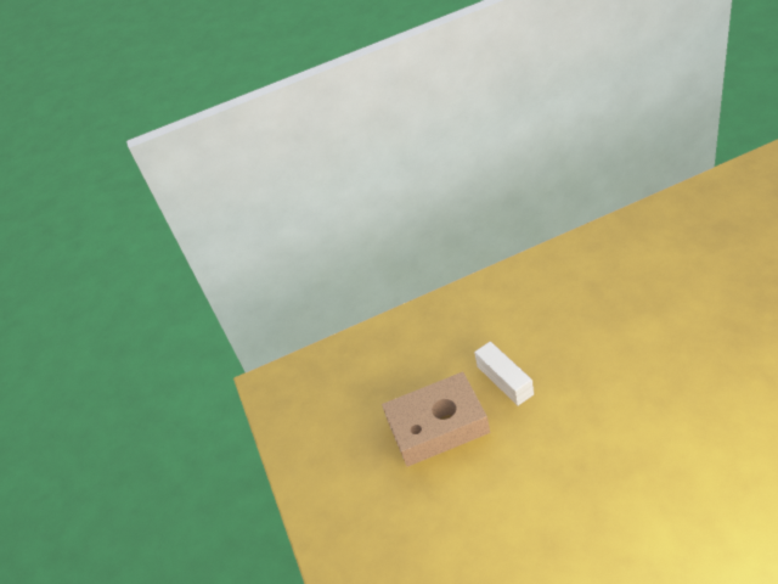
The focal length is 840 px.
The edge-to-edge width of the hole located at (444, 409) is 3 cm.
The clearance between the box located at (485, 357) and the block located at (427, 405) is 3 cm.
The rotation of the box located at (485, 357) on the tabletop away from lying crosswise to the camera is 56 degrees.
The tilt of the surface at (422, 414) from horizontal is 0 degrees.
